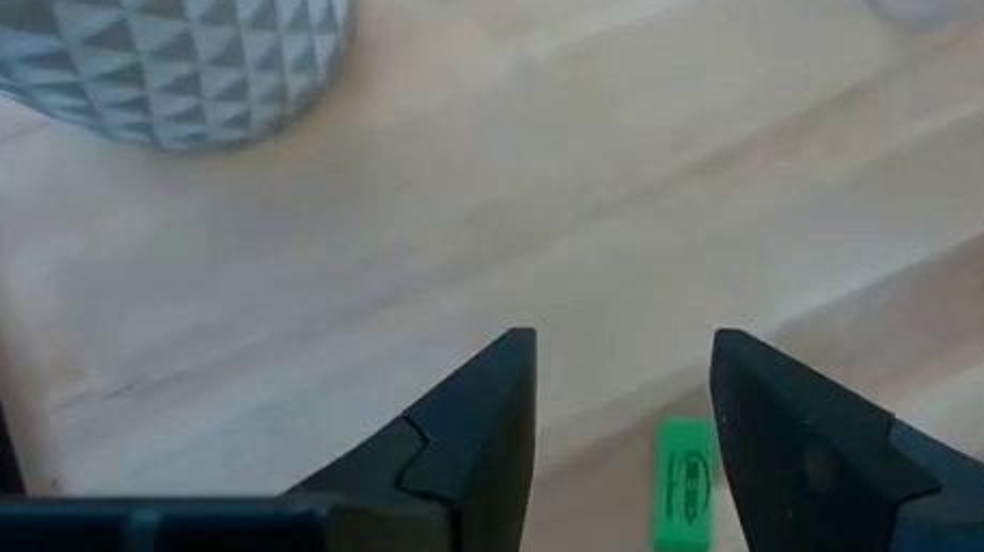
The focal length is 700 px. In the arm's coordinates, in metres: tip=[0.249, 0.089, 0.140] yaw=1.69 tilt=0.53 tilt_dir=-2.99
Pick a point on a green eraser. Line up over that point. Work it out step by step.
Green eraser: at (680, 484)
Where the gripper would land: (610, 367)
Gap right in the picture ≈ 0.024 m
Gap up in the picture ≈ -0.041 m
Picture right, in the arm's axes = (cos(yaw), sin(yaw)) = (cos(1.69), sin(1.69)) = (-0.119, 0.993)
Picture up, in the arm's axes = (-sin(yaw), cos(yaw)) = (-0.993, -0.119)
Move = gap right × picture right + gap up × picture up = 0.024 × (-0.119, 0.993) + (-0.041) × (-0.993, -0.119) = (0.038, 0.029) m
New position = tip + move = (0.249, 0.089) + (0.038, 0.029) = (0.287, 0.118) m
Length of the move = √(0.038² + 0.029²) = 0.048 m
Lined up already (within 0.02 m)? 0.048 ≥ 0.02, so no
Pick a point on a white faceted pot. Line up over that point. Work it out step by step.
White faceted pot: at (160, 1)
Where the gripper would land: (610, 367)
Gap right in the picture ≈ -0.119 m
Gap up in the picture ≈ 0.095 m
Picture right, in the arm's axes = (cos(yaw), sin(yaw)) = (cos(1.69), sin(1.69)) = (-0.119, 0.993)
Picture up, in the arm's axes = (-sin(yaw), cos(yaw)) = (-0.993, -0.119)
Move = gap right × picture right + gap up × picture up = -0.119 × (-0.119, 0.993) + 0.095 × (-0.993, -0.119) = (-0.080, -0.129) m
New position = tip + move = (0.249, 0.089) + (-0.080, -0.129) = (0.169, -0.040) m
Length of the move = √((-0.080)² + (-0.129)²) = 0.152 m
Lined up already (within 0.02 m)? 0.152 ≥ 0.02, so no
